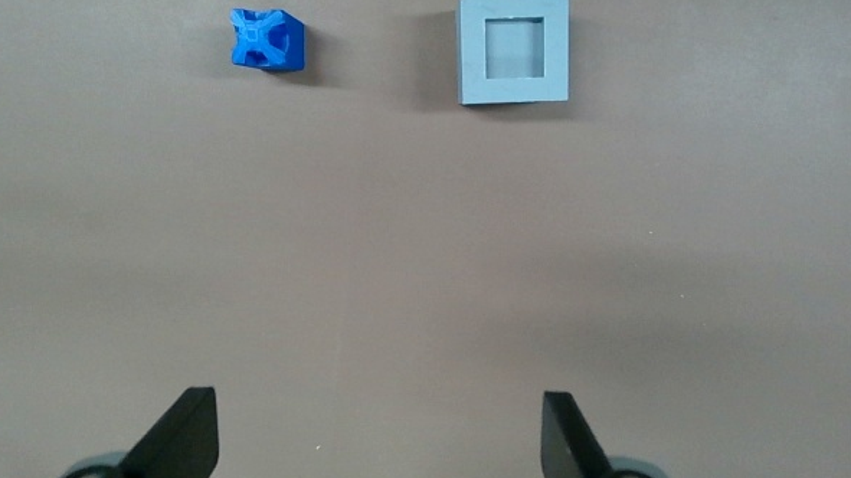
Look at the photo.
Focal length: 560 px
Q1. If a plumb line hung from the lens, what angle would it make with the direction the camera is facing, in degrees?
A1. 14

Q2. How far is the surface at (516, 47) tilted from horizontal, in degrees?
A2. 4

